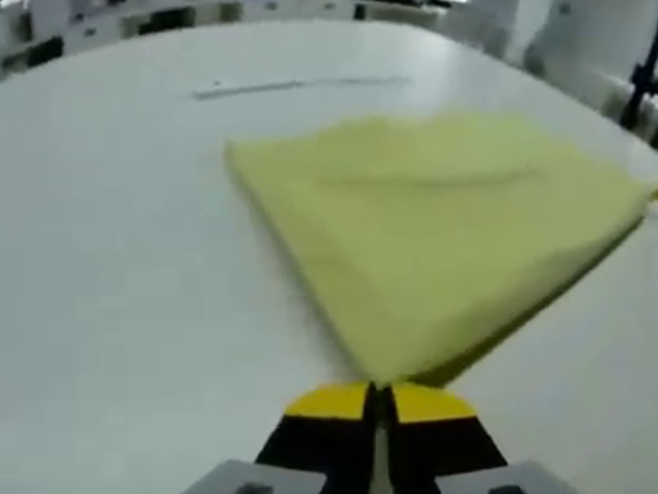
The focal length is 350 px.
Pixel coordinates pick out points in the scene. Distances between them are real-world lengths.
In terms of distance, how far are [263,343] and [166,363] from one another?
4.4cm

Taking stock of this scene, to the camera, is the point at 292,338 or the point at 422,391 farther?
the point at 292,338

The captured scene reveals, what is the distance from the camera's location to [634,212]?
0.23 m

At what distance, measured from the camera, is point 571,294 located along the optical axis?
16.8 centimetres

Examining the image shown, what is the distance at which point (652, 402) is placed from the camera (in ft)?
0.36

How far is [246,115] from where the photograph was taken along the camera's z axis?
0.31m

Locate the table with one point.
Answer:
(51, 276)

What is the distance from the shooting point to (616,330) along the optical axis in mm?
148

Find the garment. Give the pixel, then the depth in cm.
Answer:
(437, 235), 18.1 cm

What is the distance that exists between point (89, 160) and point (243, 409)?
253 millimetres

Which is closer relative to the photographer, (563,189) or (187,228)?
(187,228)

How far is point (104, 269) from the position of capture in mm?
163

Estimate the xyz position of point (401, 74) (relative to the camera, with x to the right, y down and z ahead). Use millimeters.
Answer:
(100, -253, 461)

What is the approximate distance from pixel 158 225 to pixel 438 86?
0.42 meters

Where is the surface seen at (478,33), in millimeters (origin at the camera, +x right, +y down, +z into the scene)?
(1056, -1585, 2057)

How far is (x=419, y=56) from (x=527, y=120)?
11.96 inches

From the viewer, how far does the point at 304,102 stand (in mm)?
344

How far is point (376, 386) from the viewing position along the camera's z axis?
115 millimetres

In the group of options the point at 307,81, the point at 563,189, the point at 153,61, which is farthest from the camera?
the point at 153,61
